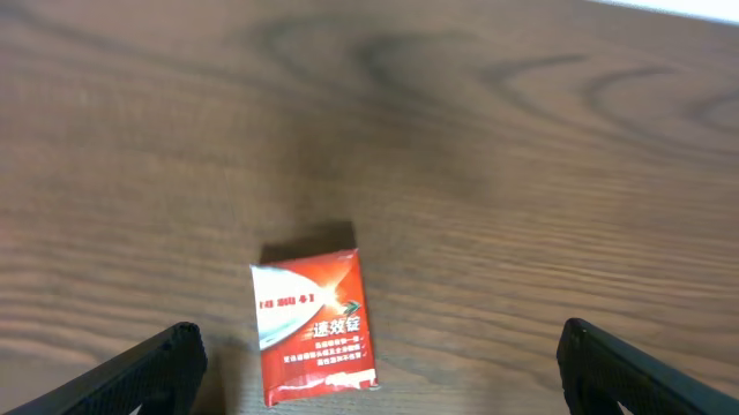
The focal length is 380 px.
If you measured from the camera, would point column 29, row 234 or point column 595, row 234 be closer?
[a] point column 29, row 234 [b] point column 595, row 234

[a]

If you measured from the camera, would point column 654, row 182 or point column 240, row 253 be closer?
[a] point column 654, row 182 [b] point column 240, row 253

[b]

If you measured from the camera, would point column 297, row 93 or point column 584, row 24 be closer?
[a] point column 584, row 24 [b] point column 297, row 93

[b]

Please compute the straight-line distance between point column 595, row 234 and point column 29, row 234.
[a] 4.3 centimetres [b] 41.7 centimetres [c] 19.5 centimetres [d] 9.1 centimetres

[b]

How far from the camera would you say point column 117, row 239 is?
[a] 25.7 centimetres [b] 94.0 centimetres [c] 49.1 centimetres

[a]

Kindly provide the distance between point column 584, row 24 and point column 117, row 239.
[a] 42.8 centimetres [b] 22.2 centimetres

[a]

